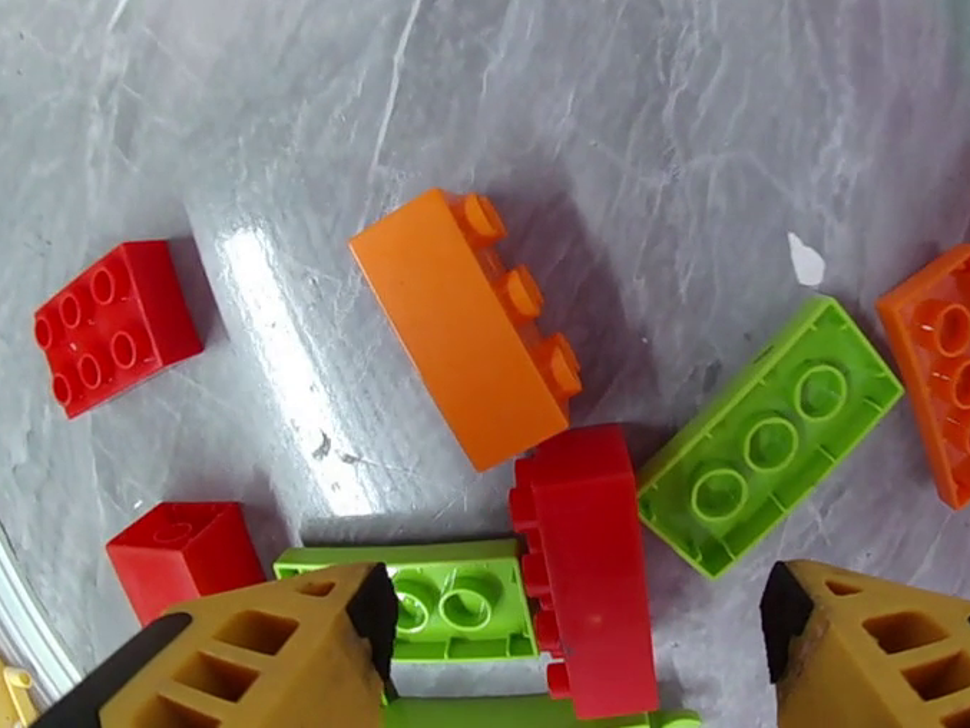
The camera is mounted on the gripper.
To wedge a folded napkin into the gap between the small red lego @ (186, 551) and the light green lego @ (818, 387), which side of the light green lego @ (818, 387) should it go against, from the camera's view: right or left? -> left
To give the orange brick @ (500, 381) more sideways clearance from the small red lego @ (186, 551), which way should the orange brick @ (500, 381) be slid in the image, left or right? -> right
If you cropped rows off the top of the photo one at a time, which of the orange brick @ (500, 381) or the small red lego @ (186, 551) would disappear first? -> the orange brick
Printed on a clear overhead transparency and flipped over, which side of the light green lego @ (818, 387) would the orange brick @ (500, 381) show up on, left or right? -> right
